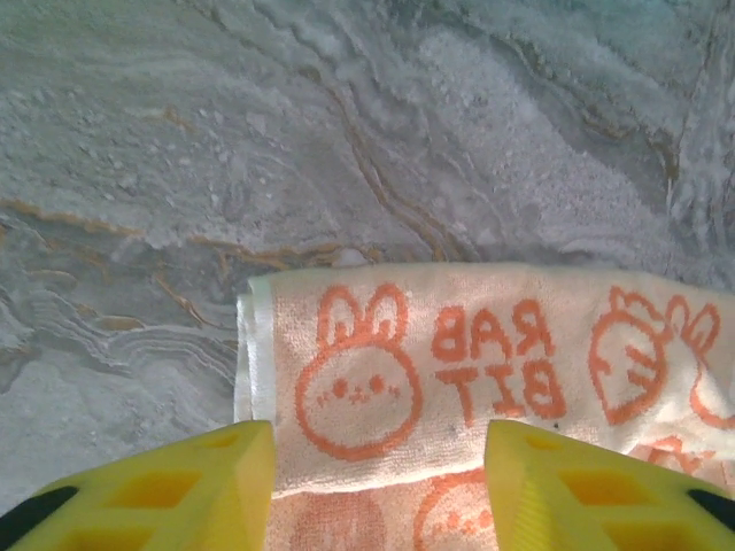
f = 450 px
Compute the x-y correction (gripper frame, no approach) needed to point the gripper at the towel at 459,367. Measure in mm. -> right: 33 mm, then down: 41 mm
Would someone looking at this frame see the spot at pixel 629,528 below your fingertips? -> yes
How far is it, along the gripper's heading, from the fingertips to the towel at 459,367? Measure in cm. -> 8.1 cm
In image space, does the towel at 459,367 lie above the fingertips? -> yes
